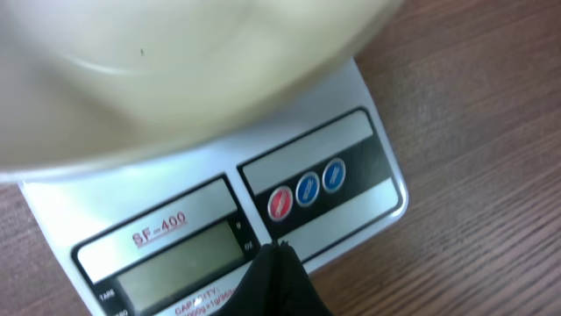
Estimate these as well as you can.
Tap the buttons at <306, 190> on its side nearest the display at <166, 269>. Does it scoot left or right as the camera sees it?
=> right
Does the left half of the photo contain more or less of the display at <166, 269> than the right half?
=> more
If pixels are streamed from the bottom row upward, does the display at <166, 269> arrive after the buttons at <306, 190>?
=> no
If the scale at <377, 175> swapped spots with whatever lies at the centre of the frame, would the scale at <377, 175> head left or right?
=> left
